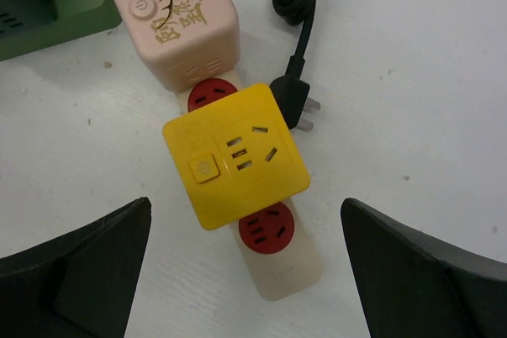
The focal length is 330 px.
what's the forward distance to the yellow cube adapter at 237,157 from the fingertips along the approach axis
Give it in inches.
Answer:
1.0 in.
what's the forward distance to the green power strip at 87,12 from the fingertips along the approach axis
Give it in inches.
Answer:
6.0 in.
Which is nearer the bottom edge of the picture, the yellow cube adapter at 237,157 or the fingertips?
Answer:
The fingertips.
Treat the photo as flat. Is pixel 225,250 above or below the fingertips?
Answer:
Below.
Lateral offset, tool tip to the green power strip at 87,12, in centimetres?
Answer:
Left by 11.5 cm.
